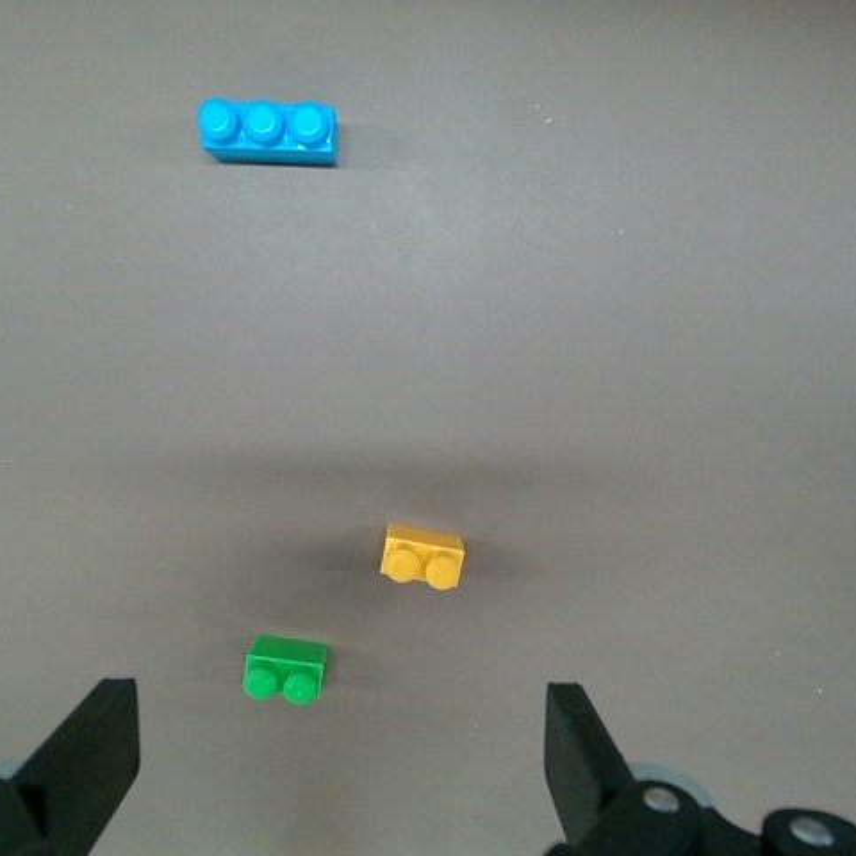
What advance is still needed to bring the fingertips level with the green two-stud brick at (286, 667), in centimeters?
38 centimeters.
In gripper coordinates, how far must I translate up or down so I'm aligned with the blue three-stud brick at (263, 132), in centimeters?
Up 24 centimeters.
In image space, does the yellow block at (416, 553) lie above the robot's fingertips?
Yes.
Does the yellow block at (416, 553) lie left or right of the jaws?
Right.
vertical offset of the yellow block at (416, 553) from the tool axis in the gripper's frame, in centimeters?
Down 6 centimeters.
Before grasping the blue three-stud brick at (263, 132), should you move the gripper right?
No.
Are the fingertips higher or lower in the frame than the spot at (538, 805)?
Higher.
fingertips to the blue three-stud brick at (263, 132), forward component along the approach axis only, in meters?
0.34 meters.
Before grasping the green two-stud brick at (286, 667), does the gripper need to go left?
Yes.
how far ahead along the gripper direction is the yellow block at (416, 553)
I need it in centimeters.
37 centimeters.
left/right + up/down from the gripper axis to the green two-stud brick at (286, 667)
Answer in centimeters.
Left 7 centimeters, then down 16 centimeters.
